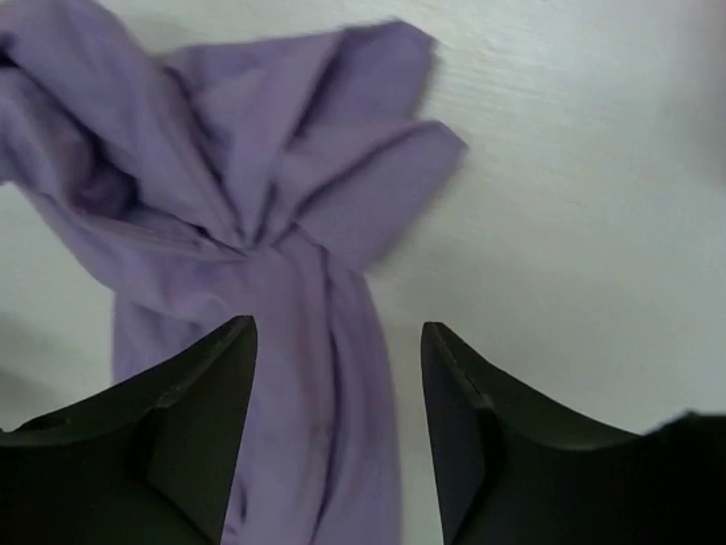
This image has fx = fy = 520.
Operator: how far away is point (28, 101) from the camera in this shot
I need it in centimeters.
Robot: 22.8
Operator: Using depth, how far is point (414, 93) from point (82, 333)? I need it in centimeters.
Robot: 26.8
Operator: How far is point (616, 204) from me, looking through this camera? I need it in centimeters.
Robot: 27.2
Operator: What depth would a depth sensor at the camera report for point (183, 265)? I need it in centimeters.
Robot: 28.5
Operator: camera distance: point (60, 440) less than point (414, 93)? (yes/no)
Robot: Yes.
